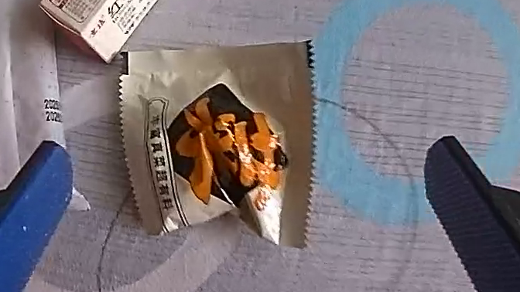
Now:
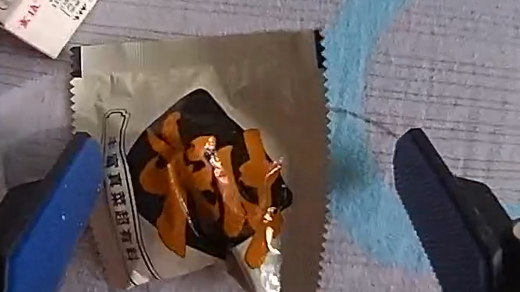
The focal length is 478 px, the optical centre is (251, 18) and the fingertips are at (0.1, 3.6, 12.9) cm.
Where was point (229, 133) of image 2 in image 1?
[243, 113]
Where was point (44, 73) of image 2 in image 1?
[99, 73]
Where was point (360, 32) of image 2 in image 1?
[339, 43]
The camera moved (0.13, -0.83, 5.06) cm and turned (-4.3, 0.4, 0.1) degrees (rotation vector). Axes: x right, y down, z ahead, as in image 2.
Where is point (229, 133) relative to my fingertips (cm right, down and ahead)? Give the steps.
Same point in image 1: (243, 113)
Lens distortion: small
Without the rotation = (243, 113) rotated by (4.3, -0.4, -0.1) degrees = (240, 76)
Disparity in y = 76 − 133 = -57 px
Pixels from centre = 76 − 18 = 58 px
Depth = (focal length × move down − pixels from centre × move ahead) / disparity = (478 × (-0.83) − 58 × 5.06) / (-57) = (-396.74 − 293.48) / (-57) = -690.22 / (-57) = 12.1 cm
Right of the camera = (x − centre x) × depth / focal length = (229 − 251) × 12.1 / 478 = -0.6 cm
Down from the camera = (y − centre y) × depth / focal length = (133 − 18) × 12.1 / 478 = 2.9 cm
From the fingertips = (right, down, depth) − fingertips = (-0.6, 2.9, 12.1) − (0.1, 3.6, 12.9) = (-0.7, -0.7, -0.8) cm
Between the fingers? yes
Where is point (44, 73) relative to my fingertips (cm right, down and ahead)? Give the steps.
Same point in image 1: (99, 73)
Lens distortion: too large to triangulate
Estimated depth ≈ 13.7 cm
Right of the camera ≈ -6.4 cm
Down from the camera ≈ 1.7 cm
From the fingertips = (right, down, depth) − fingertips = (-6.4, 1.7, 13.7) − (0.1, 3.6, 12.9) = (-6.5, -1.9, 0.8) cm
Between the fingers? no
